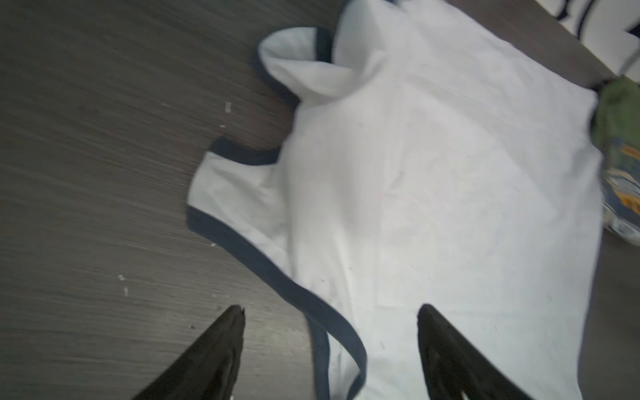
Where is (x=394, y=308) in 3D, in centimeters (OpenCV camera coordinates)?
(8.0, 11.7, 24.7)

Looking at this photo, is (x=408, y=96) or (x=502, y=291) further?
(x=502, y=291)

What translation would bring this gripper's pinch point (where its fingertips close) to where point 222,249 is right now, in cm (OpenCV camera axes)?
(-9.1, -0.4, 10.7)

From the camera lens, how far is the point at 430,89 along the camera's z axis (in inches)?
11.46

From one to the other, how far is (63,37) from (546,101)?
0.615 meters

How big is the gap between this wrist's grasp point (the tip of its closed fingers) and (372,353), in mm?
187

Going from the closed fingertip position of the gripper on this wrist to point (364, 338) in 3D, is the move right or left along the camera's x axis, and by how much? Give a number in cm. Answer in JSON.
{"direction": "right", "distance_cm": 4.2}

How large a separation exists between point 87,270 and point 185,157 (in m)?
0.108

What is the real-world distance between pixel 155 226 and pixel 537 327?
1.672 feet

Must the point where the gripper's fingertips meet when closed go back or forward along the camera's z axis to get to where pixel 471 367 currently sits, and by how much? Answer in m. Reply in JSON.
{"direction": "back", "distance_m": 0.033}

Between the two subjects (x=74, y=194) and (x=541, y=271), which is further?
(x=541, y=271)

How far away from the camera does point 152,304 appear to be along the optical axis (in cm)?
18.4

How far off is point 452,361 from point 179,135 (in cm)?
23.1

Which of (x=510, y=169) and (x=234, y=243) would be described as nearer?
(x=234, y=243)

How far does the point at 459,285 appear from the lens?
282 millimetres

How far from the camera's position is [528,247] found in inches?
13.21

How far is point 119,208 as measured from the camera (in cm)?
18.1

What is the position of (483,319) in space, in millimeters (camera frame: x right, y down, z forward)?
(214, 155, 296)

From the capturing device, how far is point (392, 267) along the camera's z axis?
9.74 inches

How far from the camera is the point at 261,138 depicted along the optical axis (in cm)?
22.0

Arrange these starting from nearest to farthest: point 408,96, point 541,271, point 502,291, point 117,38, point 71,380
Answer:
point 71,380
point 117,38
point 408,96
point 502,291
point 541,271

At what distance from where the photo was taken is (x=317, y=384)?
222 mm

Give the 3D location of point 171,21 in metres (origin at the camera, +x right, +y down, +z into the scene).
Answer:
(-0.135, -0.146, 0.200)

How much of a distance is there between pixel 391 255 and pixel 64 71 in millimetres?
326

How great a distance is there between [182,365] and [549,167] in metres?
0.521

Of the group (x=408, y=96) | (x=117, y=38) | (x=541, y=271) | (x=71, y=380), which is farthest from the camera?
(x=541, y=271)

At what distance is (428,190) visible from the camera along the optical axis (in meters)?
0.278
